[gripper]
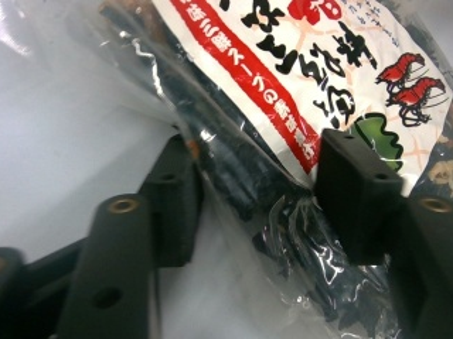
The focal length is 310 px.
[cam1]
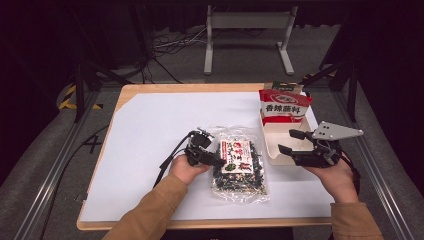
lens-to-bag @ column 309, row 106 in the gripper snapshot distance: 10 cm.
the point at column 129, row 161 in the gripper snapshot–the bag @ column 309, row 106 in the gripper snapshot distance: 6 cm.
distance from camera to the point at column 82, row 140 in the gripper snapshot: 10 cm.
